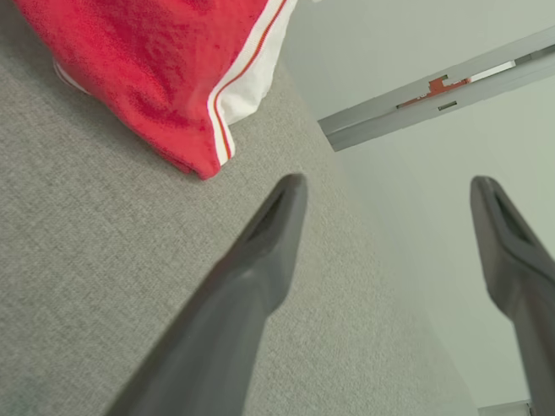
The real-world distance between point <282, 128> and point <488, 367> is approximately 1.026 meters.
Looking at point <218, 184> and point <366, 357>, the one further back is point <366, 357>.
Measured from the camera, point <282, 128> sits behind point <169, 194> by 0.127 meters.
From the viewpoint of this photo, point <13, 23> is 0.194 meters away.
Point <29, 110> is at a depth of 0.191 meters.
Relative to the camera, point <488, 367> sits at a depth of 1.060 meters.
Measured in 3D, the distance from point <13, 23> to point <29, 110> is 0.040 meters.
